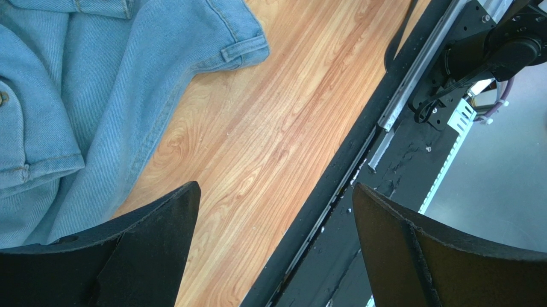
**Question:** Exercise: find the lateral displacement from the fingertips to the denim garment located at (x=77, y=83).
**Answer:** The lateral offset of the denim garment located at (x=77, y=83) from the gripper fingertips is 18.2 centimeters left.

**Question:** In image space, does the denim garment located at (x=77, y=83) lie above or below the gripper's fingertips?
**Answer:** The denim garment located at (x=77, y=83) appears above the gripper's fingertips in the image.

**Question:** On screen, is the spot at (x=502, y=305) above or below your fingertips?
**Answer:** The spot at (x=502, y=305) appears below the fingertips in the photo.

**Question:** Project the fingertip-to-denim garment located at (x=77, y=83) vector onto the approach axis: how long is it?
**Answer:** The forward distance from the fingertips along the gripper's pointing direction to the denim garment located at (x=77, y=83) is 12.8 centimeters.

